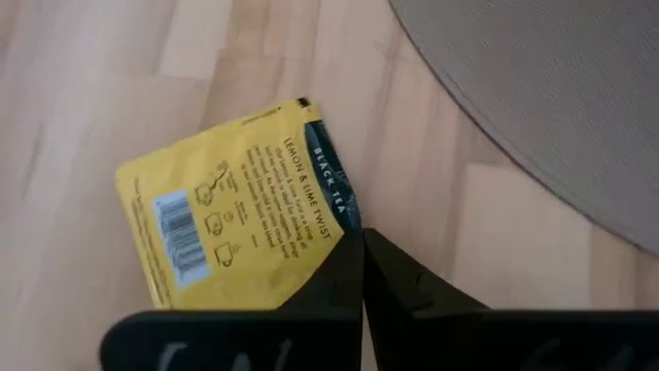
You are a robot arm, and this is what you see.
[request] Work out how far the yellow tea sachet at (232, 210) is from the camera's viewpoint. Reply in plain English.
[reply] The yellow tea sachet at (232, 210) lies at roughly 10.7 centimeters from the camera.
[request] What distance separates point (306, 196) from the camera? Reply in plain English.
[reply] Point (306, 196) has a depth from the camera of 10.8 centimeters.
[request] What's the depth to point (618, 277)? Reply in plain English.
[reply] Point (618, 277) sits 10.3 centimeters from the camera.
[request] So how far away from us is point (595, 33) in this picture? Reply in plain English.
[reply] Seen from the camera, point (595, 33) lies at a depth of 11.4 centimeters.
[request] Estimate the camera's range to point (344, 201). Reply in plain English.
[reply] Point (344, 201) lies at roughly 10.8 centimeters from the camera.
[request] Q: distance between the yellow tea sachet at (232, 210) and point (196, 280)? Reply in plain English.
[reply] The yellow tea sachet at (232, 210) and point (196, 280) are 2.4 centimeters apart.
